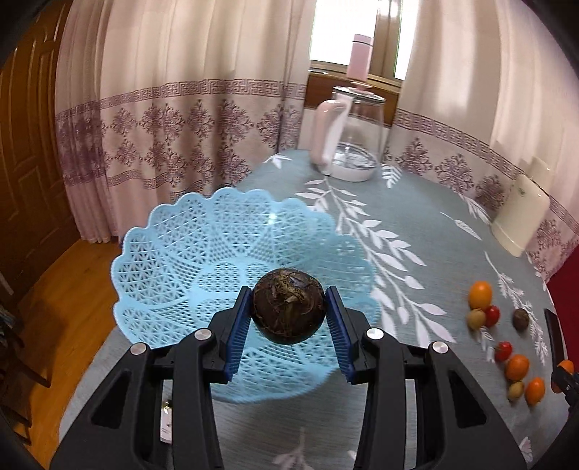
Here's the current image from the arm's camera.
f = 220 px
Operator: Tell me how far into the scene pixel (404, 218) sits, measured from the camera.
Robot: 35.5 centimeters.
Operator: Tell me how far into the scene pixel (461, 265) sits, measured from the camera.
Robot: 27.9 centimeters.
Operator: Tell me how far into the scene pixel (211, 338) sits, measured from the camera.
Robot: 7.2 centimeters.
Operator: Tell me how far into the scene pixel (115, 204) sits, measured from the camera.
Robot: 91.0 centimeters.
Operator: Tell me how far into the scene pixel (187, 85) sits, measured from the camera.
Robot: 53.7 centimeters.
